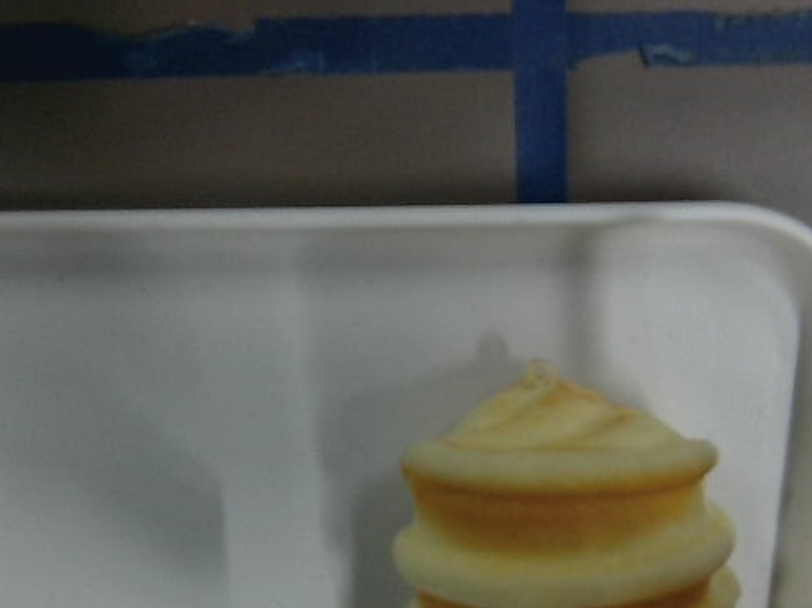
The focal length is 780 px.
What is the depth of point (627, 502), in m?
0.13
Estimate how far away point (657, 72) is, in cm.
14.6
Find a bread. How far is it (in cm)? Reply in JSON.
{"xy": [557, 590], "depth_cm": 12.7}
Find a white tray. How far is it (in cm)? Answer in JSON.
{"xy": [147, 375], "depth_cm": 15.6}
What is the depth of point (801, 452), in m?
0.17
